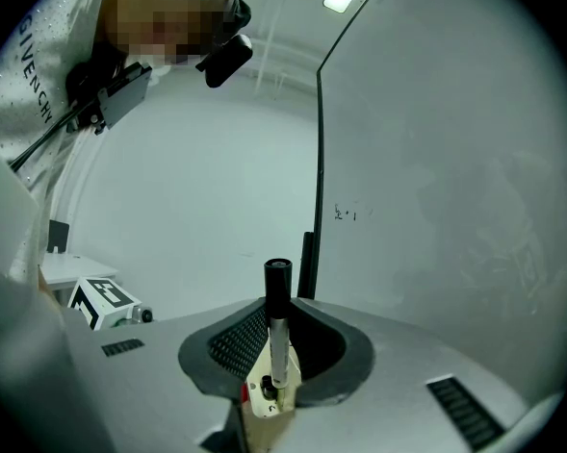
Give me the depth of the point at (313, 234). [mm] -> 272 mm
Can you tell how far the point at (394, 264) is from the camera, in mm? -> 123 mm
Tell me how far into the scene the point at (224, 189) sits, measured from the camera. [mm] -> 671 mm
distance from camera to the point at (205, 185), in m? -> 0.64 m
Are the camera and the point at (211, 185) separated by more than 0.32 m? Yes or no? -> Yes
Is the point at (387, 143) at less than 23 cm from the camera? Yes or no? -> Yes
